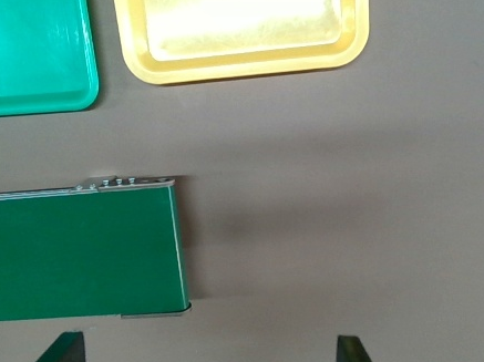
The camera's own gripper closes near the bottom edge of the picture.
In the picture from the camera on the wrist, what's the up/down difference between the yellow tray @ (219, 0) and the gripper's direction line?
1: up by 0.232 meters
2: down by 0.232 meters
1: up by 0.232 meters
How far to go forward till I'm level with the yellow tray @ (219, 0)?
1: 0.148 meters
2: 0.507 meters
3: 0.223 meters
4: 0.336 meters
4: 0.336 meters
